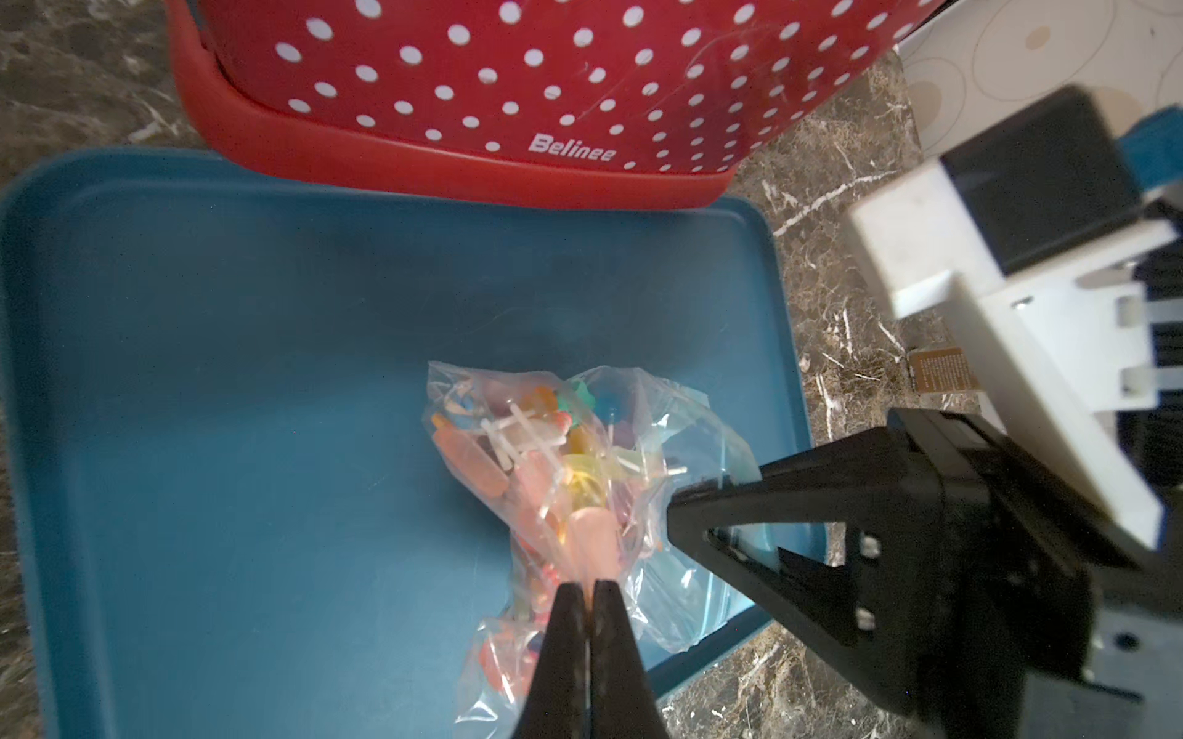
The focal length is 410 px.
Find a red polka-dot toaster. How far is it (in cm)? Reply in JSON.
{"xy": [512, 83], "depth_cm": 14.2}
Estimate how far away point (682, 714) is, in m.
0.244
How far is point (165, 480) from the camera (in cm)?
14.5
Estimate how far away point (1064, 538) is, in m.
0.089
